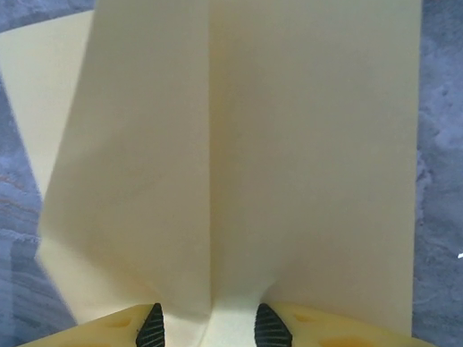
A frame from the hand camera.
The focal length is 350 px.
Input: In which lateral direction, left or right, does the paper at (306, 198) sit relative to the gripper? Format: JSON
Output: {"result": "right"}
